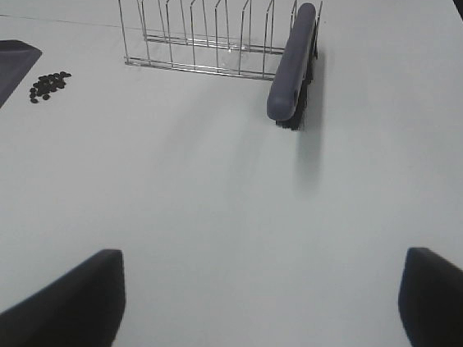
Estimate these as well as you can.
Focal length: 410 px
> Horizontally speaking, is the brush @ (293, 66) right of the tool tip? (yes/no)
yes
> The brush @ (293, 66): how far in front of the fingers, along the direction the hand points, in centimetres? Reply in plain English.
Moving straight along its axis, the tool tip reaches the level of the brush @ (293, 66) after 35.6cm.
